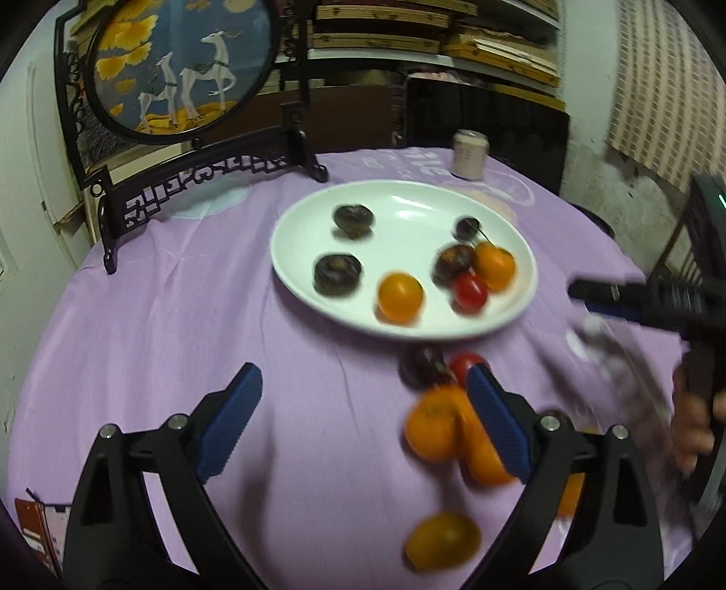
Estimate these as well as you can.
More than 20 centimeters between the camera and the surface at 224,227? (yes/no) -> yes
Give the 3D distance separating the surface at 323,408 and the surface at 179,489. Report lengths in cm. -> Best guess: 12.7 centimeters.
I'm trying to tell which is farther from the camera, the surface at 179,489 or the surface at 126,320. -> I'd go with the surface at 126,320.
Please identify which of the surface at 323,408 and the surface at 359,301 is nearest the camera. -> I'd say the surface at 323,408.
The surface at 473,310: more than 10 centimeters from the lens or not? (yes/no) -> yes
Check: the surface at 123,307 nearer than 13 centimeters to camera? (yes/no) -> no
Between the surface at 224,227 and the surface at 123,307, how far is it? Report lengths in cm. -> Just about 17.2 centimeters.
